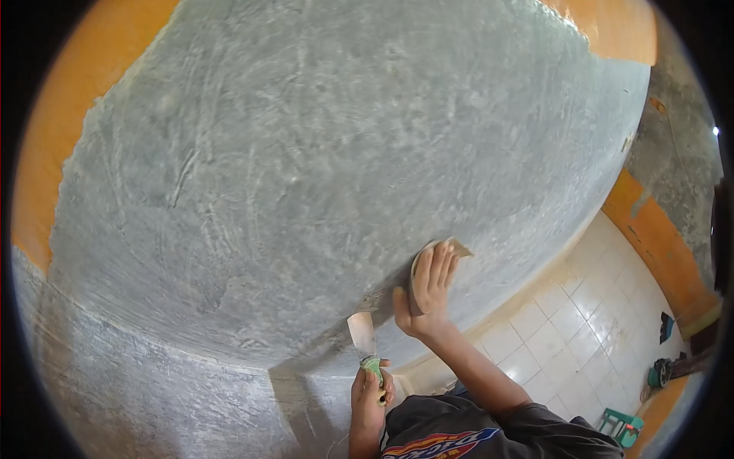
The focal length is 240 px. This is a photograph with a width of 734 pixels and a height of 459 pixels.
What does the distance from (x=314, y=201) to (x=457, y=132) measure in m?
0.126

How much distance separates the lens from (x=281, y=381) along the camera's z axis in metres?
0.394

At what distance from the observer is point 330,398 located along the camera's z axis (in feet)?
1.710

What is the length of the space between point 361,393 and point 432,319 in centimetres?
16.5

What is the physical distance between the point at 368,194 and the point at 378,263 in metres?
0.101

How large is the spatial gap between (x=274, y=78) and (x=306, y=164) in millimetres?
60

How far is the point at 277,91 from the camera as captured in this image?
98mm

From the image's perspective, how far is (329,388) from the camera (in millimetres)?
554

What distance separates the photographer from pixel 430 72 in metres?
0.122

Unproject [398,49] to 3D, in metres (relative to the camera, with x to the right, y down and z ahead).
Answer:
(0.016, -0.108, 0.103)

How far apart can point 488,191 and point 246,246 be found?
257mm

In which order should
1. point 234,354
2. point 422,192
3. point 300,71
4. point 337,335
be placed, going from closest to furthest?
point 300,71 → point 422,192 → point 234,354 → point 337,335

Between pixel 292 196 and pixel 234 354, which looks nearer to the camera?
pixel 292 196

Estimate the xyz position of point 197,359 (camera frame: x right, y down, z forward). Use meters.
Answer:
(-0.253, 0.178, 0.238)

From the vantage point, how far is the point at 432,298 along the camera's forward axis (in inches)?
12.97

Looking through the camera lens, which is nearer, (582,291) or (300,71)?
(300,71)

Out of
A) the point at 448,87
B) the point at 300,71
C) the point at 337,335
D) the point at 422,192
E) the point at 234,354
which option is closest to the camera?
the point at 300,71

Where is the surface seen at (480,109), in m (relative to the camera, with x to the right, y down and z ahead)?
(0.091, -0.106, 0.159)

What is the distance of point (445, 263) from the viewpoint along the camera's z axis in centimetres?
30.6

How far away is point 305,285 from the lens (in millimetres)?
234

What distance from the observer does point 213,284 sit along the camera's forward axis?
174mm

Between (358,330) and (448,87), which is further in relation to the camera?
(358,330)

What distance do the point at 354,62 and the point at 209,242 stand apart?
0.506 feet
